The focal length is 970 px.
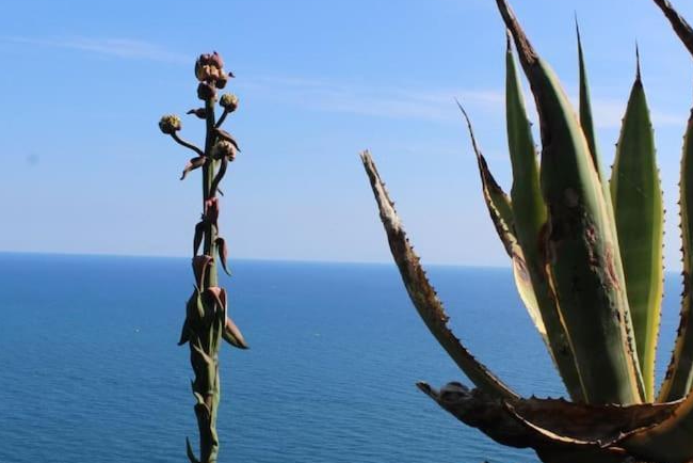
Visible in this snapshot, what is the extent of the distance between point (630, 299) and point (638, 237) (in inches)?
9.0

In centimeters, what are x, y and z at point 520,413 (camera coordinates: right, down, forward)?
(56, 58, 310)

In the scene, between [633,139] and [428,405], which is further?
[428,405]

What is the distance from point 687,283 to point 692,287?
52 mm

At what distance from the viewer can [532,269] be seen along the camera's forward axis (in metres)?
3.28

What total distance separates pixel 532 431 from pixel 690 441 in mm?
511

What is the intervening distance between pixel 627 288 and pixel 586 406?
63 centimetres

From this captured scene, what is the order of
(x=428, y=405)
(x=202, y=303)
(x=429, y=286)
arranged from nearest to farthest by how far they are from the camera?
(x=202, y=303), (x=429, y=286), (x=428, y=405)

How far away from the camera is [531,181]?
3277 millimetres

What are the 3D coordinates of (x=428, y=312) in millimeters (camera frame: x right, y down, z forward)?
(287, 283, 3418)

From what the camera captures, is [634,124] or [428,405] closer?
[634,124]

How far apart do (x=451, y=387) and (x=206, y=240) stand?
3.01 ft

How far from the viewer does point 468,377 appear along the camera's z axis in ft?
11.5

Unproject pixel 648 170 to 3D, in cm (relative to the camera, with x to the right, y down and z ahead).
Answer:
(112, -23, 361)

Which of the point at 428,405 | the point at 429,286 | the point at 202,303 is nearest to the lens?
the point at 202,303

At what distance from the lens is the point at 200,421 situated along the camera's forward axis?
9.28 ft

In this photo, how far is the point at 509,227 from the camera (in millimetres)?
3979

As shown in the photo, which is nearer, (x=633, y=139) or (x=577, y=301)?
(x=577, y=301)

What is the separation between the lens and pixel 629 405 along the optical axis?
3.01 metres

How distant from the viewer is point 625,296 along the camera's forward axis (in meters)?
3.12

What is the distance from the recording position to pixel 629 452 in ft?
10.1

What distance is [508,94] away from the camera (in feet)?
11.0

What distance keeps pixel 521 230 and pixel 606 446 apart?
0.75m
